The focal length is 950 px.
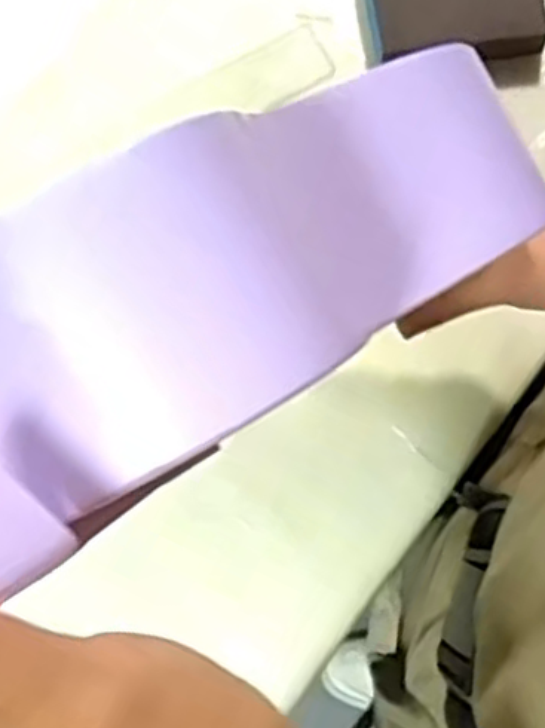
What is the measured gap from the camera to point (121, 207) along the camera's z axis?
199mm

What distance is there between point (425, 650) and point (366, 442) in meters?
0.111

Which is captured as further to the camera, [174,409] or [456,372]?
[456,372]

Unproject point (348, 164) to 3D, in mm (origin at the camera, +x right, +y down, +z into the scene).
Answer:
(22, -58, 273)

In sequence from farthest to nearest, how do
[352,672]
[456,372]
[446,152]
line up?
[352,672] > [456,372] > [446,152]

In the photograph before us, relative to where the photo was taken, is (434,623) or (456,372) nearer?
(434,623)

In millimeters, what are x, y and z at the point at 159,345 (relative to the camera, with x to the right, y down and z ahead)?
(-23, -4, 199)

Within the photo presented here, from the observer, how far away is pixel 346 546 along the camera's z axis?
497 millimetres

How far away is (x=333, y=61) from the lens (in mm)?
552

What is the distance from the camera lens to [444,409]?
511 millimetres

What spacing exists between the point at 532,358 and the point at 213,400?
34.2 centimetres

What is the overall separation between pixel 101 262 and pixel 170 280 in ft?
0.048

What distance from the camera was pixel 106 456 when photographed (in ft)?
0.634

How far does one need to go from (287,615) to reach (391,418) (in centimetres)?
11.7

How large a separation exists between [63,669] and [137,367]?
0.063m

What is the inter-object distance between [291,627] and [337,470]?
0.279ft

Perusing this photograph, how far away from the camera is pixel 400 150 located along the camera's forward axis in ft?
0.956

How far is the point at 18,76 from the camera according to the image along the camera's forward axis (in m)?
0.555

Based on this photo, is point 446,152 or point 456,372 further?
point 456,372

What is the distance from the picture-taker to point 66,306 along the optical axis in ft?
0.635

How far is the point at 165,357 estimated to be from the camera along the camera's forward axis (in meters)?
0.199

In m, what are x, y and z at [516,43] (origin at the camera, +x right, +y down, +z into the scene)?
(0.138, -0.181, 0.526)

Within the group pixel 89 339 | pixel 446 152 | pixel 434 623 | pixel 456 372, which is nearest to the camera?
pixel 89 339
